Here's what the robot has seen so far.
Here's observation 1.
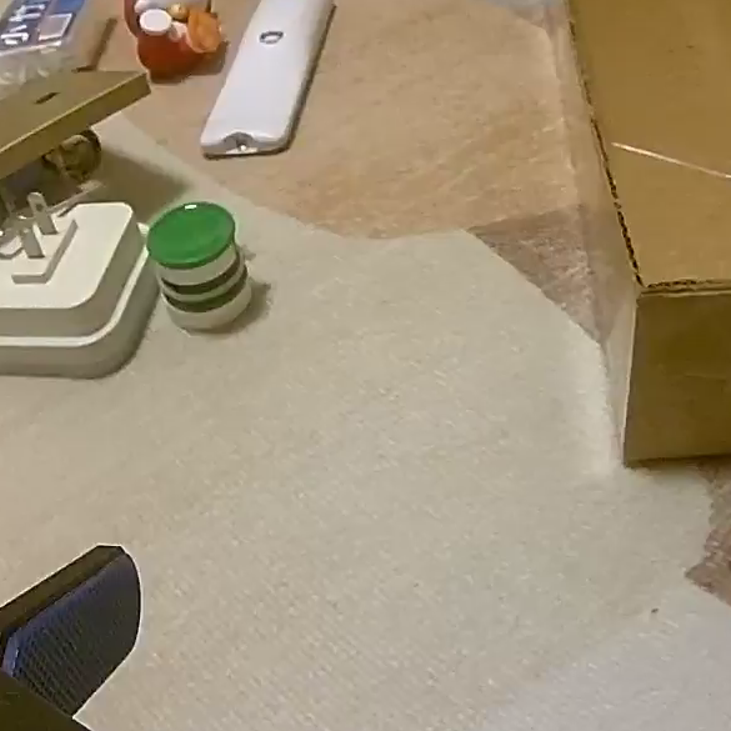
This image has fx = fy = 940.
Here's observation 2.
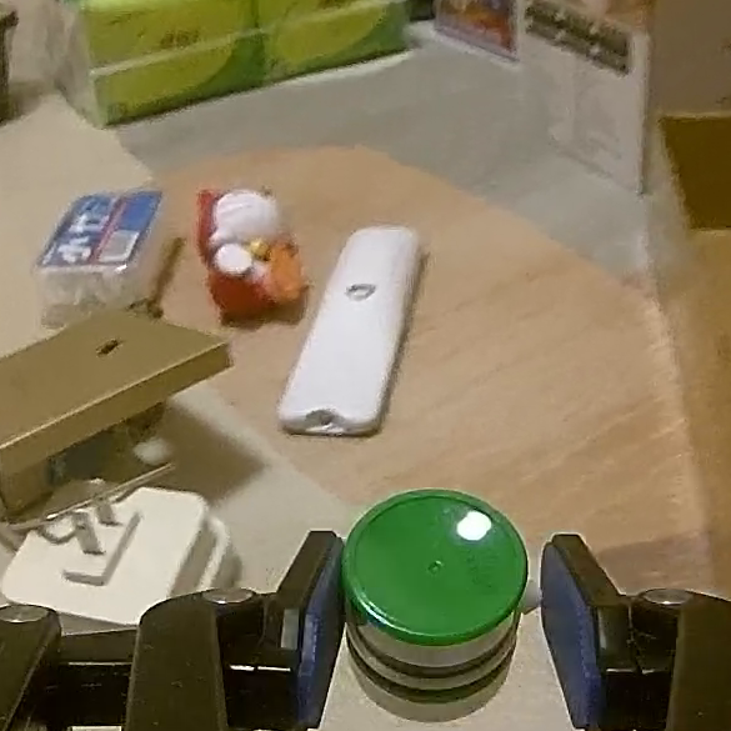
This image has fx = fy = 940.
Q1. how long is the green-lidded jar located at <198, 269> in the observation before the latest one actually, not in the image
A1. 43 mm

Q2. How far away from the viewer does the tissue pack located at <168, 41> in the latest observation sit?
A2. 620 mm

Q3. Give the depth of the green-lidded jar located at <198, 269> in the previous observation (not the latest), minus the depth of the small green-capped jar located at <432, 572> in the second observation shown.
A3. 171 mm

